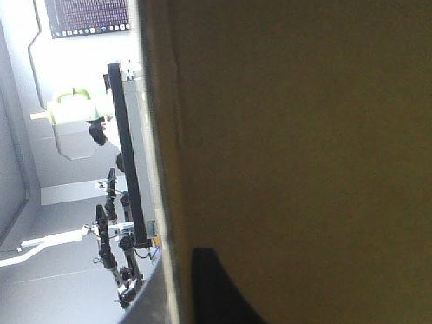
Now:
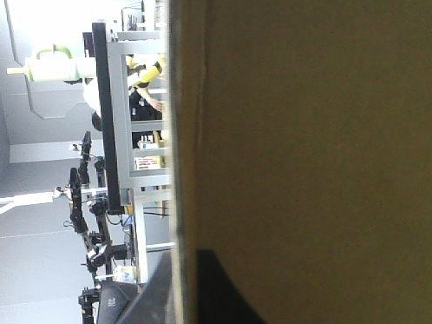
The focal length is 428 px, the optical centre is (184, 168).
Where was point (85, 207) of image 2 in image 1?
[113, 242]
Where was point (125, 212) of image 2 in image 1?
[152, 245]
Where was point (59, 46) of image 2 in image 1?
[78, 89]
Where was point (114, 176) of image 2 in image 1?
[139, 209]
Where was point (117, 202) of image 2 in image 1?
[143, 235]
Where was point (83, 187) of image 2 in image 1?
[111, 223]
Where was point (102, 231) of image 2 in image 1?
[131, 265]
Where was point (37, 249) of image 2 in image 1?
[71, 289]
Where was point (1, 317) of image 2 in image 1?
out of view
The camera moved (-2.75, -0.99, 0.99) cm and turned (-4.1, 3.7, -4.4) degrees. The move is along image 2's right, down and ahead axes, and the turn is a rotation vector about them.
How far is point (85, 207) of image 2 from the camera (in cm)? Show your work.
Same point in image 1: (113, 242)
Lens distortion: small
Corrected for the turn = (113, 242) rotated by (4.1, -3.7, 4.4) degrees = (81, 205)
Shift in x = 81 - 85 = -4 px, too small to triangulate
Depth by eye ≈ 242.7 cm
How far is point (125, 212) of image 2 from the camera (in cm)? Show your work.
Same point in image 1: (152, 245)
Lens distortion: small
Corrected for the turn = (152, 245) rotated by (4.1, -3.7, 4.4) degrees = (120, 210)
Shift in x = 120 - 125 = -5 px, too small to triangulate
Depth by eye ≈ 218.3 cm
